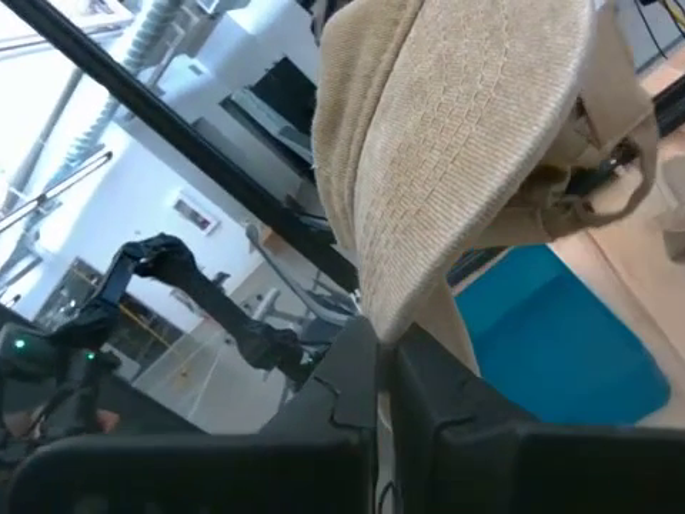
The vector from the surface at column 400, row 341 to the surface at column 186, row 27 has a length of 5.67 m.
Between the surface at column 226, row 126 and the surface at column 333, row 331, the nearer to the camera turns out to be the surface at column 333, row 331.
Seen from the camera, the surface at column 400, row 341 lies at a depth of 0.09 m.
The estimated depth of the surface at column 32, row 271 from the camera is 4.68 m.
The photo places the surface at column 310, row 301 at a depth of 2.02 m.
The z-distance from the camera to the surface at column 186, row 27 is 4.91 m.
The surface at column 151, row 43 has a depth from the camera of 4.88 m.
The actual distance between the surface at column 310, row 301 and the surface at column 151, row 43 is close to 4.22 m.
